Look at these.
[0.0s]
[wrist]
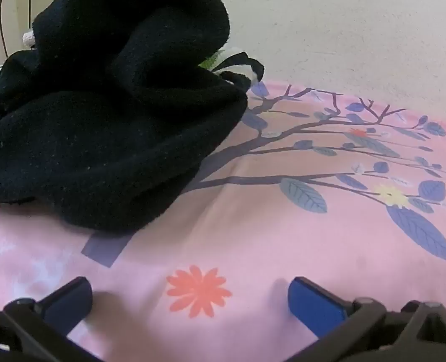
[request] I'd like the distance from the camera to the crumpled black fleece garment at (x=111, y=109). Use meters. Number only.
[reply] 0.167
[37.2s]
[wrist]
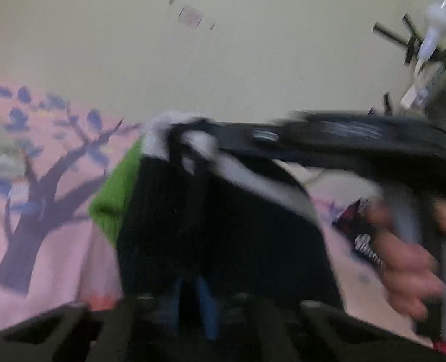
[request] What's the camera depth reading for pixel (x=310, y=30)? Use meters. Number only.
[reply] 0.500
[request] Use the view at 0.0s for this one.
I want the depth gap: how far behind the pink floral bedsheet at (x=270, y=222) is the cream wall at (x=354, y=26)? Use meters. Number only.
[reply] 0.188
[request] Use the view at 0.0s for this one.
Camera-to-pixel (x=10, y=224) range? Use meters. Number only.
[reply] 0.163
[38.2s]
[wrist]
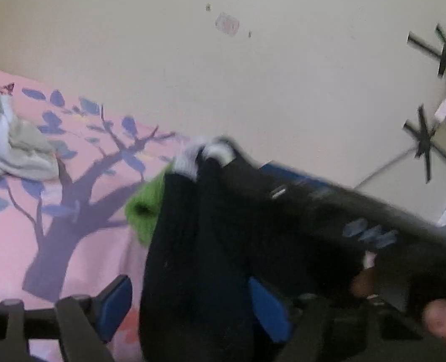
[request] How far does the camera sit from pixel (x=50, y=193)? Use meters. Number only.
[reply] 0.218
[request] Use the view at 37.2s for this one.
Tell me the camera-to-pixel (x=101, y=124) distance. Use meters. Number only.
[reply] 0.456
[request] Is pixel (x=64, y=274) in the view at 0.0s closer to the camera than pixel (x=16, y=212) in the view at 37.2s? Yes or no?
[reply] Yes.
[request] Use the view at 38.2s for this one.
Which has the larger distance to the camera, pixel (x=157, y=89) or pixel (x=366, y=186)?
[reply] pixel (x=366, y=186)
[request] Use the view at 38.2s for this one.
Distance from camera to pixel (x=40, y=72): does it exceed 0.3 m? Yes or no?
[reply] Yes.
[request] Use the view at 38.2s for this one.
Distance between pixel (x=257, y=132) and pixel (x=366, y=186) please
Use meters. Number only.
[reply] 0.285
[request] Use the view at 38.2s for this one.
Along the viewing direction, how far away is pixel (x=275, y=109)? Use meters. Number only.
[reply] 0.523
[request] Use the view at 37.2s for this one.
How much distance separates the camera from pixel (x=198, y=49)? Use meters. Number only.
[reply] 0.472
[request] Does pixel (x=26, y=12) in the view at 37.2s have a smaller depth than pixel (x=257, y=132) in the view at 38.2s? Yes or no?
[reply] Yes.
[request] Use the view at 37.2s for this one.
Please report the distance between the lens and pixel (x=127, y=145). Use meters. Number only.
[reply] 0.430
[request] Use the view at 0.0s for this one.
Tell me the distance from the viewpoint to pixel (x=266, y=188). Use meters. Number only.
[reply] 0.210
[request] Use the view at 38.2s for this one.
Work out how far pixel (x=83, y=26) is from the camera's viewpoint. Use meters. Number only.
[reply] 0.398
